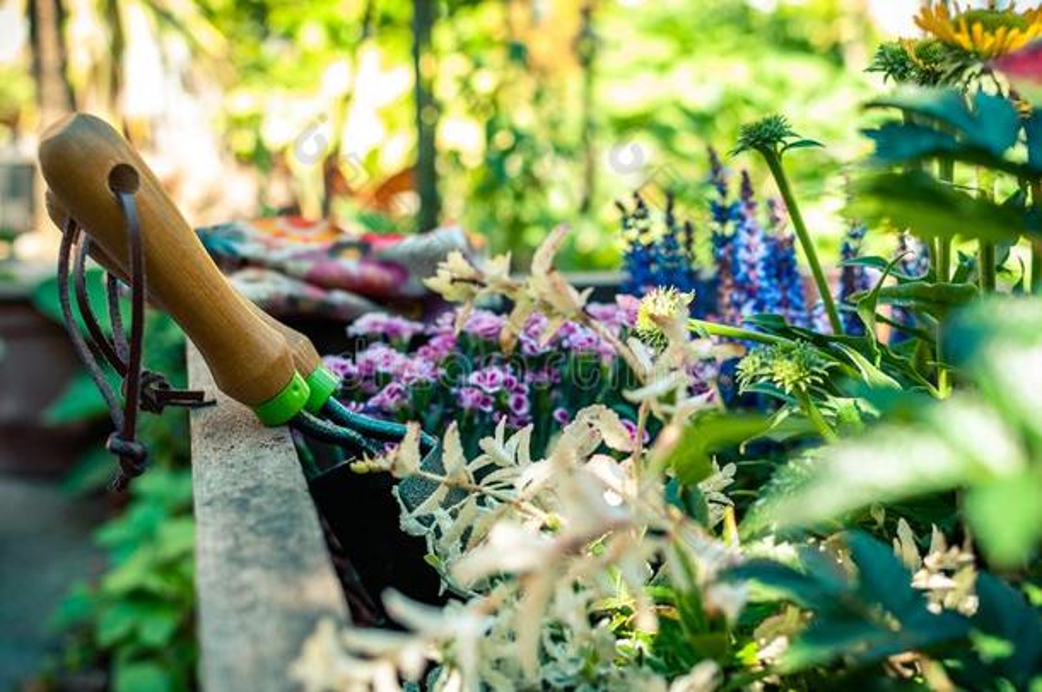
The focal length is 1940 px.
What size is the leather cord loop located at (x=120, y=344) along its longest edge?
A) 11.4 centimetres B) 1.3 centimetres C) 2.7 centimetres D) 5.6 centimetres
A)

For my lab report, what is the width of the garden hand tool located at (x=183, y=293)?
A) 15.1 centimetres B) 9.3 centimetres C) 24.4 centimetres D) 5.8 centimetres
D)

